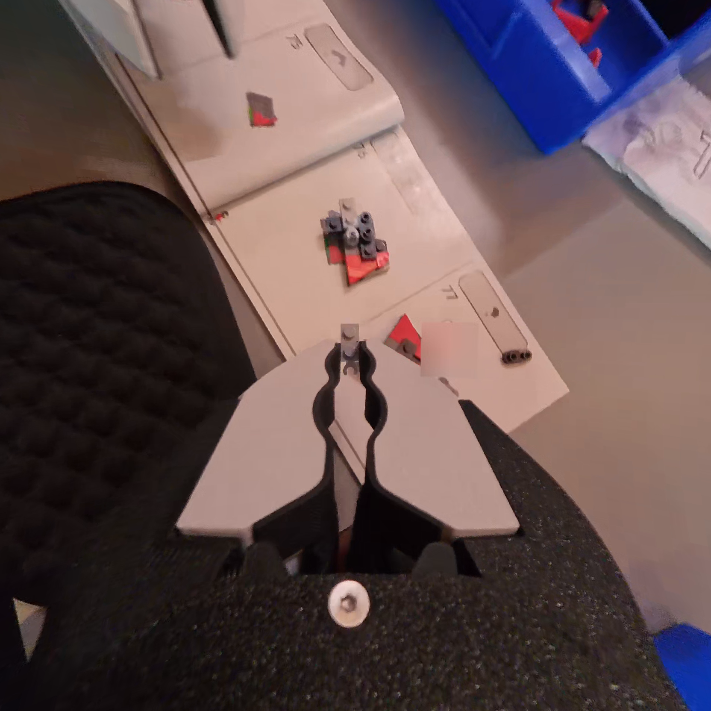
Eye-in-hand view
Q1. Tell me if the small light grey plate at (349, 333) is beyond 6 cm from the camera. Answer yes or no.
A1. yes

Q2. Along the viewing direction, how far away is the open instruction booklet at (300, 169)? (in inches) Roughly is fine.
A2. It's 8 in away.

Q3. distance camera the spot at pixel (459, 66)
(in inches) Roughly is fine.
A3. Its depth is about 9 in.

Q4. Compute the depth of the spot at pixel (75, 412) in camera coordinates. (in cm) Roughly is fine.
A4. I'd say 15 cm.

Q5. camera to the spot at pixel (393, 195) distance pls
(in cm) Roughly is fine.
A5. Roughly 20 cm from the viewpoint.

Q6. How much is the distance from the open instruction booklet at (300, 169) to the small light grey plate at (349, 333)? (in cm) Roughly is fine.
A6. Just about 11 cm.

